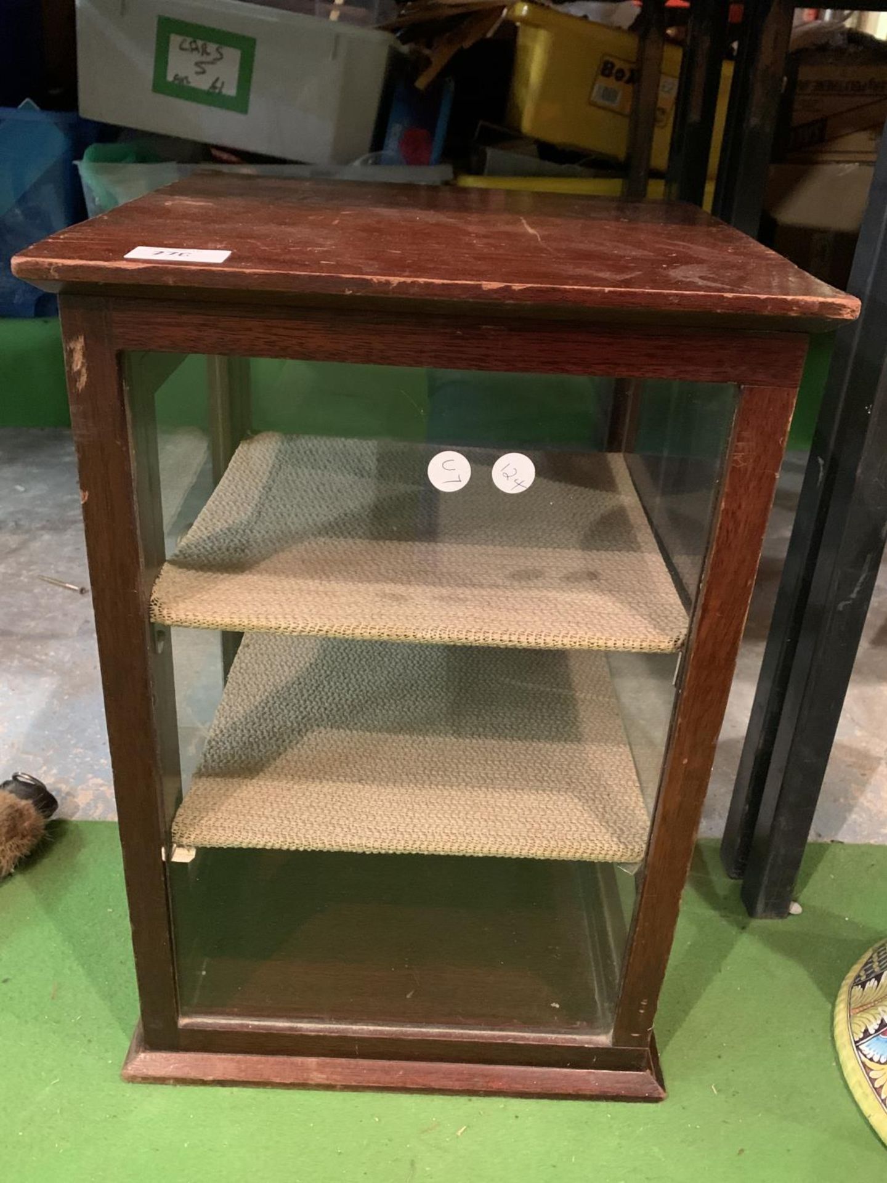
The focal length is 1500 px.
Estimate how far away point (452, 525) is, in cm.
94.7
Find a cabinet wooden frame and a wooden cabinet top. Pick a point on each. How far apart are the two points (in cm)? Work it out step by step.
Cabinet wooden frame: at (150, 662), depth ≈ 86.8 cm
Wooden cabinet top: at (433, 256), depth ≈ 79.7 cm
Gap across the image ≈ 27.3 cm
Depth gap = 86.8 - 79.7 = 7.1 cm
Total distance = √(gap across the image² + depth gap²) = √(27.3² + 7.1²) = 28.2 cm
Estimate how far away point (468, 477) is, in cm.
91.7
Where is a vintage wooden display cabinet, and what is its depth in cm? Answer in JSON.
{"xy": [419, 608], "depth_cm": 88.0}
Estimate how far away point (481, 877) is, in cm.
115.3
